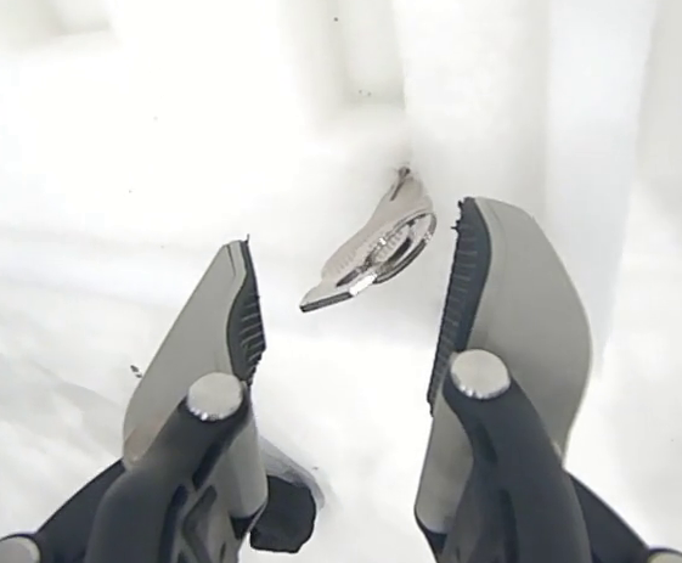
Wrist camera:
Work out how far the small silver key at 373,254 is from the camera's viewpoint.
0.113 m
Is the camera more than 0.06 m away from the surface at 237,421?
yes
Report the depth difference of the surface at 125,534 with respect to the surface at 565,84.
-0.036 m
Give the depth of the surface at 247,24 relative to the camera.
0.127 m
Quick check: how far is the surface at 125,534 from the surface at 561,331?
0.069 m
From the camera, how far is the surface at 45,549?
0.072 m
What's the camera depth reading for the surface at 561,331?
0.095 m
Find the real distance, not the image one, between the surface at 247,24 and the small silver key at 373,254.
0.060 m
